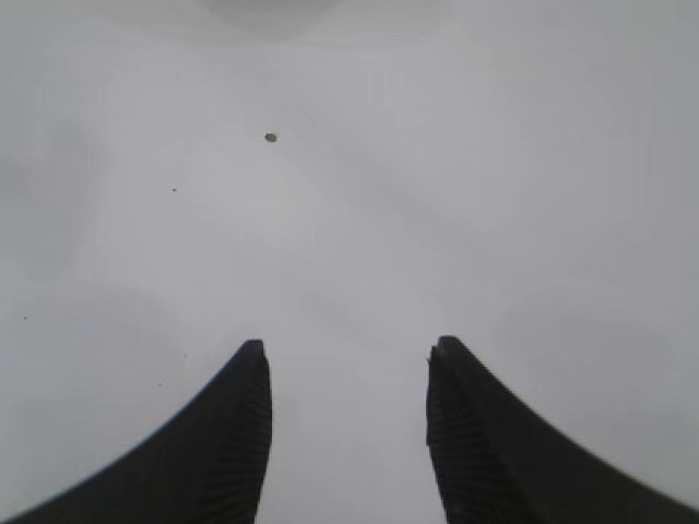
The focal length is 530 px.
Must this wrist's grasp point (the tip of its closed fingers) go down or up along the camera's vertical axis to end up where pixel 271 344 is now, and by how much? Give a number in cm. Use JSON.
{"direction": "down", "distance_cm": 3.7}

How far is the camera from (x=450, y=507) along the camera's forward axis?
102mm

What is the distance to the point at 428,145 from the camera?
317 millimetres

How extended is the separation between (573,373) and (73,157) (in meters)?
0.325

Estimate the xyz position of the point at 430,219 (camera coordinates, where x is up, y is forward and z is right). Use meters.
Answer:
(0.013, 0.320, 0.047)

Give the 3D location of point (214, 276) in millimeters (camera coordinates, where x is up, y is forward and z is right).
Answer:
(-21, 323, -83)

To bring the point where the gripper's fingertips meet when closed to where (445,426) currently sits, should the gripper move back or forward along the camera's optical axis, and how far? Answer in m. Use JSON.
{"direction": "back", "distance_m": 0.018}

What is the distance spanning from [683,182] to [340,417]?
24.7 centimetres

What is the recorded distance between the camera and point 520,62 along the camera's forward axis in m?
0.313

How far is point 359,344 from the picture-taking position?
0.326 meters

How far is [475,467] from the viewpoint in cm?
8.5

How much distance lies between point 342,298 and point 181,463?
0.252 metres

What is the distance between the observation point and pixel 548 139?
31.6 cm

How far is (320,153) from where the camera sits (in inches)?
12.50

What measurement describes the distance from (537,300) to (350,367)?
120 mm

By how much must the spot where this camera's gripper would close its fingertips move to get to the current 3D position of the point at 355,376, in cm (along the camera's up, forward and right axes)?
(-5.7, 20.6, 0.3)

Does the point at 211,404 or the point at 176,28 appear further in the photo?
the point at 176,28

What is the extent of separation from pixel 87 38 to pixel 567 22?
0.277 metres

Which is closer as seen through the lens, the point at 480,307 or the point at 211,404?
the point at 211,404

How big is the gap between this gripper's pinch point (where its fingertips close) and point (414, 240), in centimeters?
20.5

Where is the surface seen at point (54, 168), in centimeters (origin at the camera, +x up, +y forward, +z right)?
(4.3, 31.9, -17.6)

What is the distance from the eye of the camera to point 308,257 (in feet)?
1.056

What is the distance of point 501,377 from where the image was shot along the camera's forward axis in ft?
1.074

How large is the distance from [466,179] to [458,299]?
7.2cm
